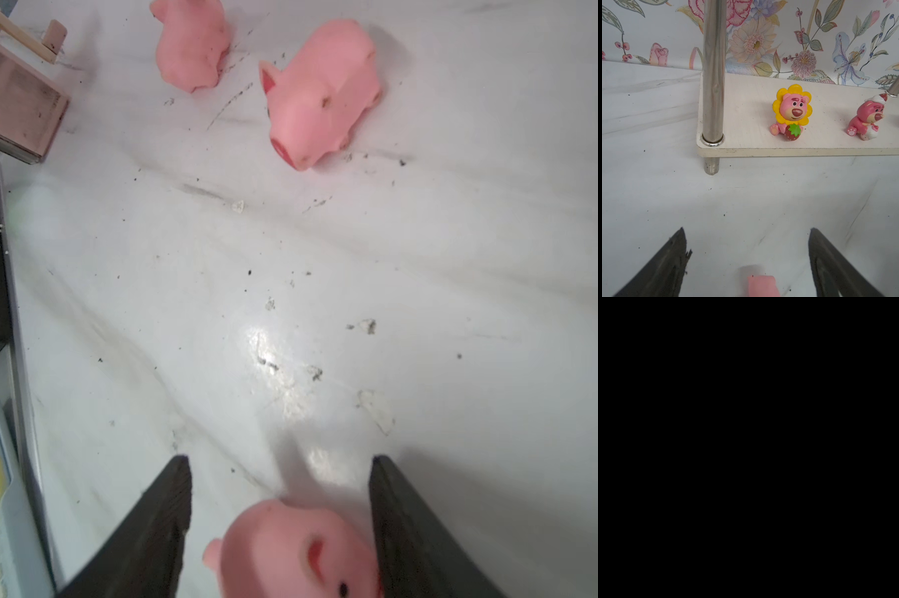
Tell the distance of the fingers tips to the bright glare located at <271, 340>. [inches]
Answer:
2 in
